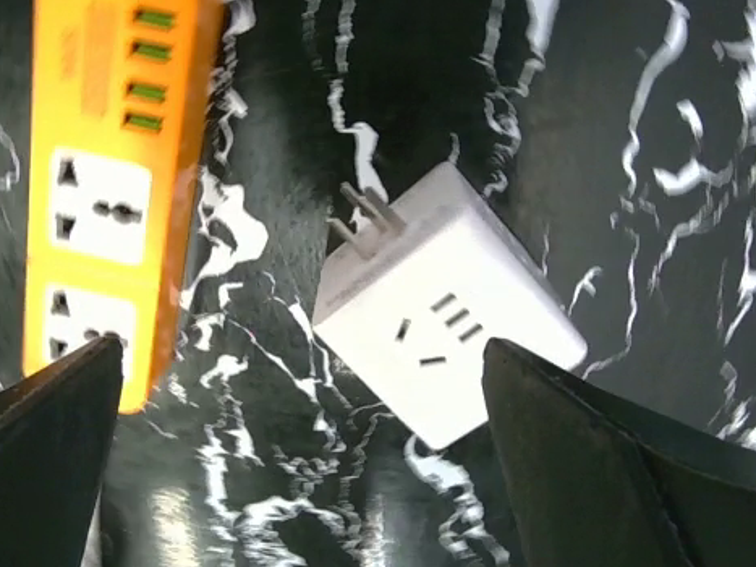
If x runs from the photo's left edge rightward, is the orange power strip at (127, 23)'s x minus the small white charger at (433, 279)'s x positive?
no

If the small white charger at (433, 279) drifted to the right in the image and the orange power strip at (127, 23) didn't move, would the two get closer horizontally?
no

